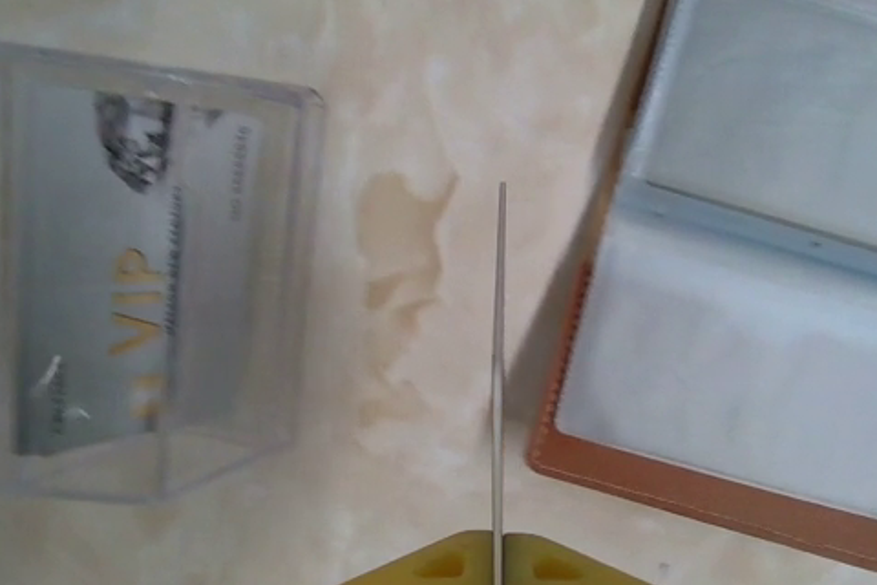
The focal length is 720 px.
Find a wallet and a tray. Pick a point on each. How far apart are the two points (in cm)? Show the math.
Wallet: pixel (799, 286), depth ≈ 18.6 cm
Tray: pixel (296, 121), depth ≈ 19.7 cm
Difference in the image plane ≈ 14.1 cm
Depth difference = 19.7 - 18.6 = 1.1 cm
Total distance = √(difference in the image plane² + depth difference²) = √(14.1² + 1.1²) = 14.1 cm
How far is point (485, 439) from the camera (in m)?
0.21
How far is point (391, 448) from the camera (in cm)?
21.7
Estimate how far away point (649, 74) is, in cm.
18.1
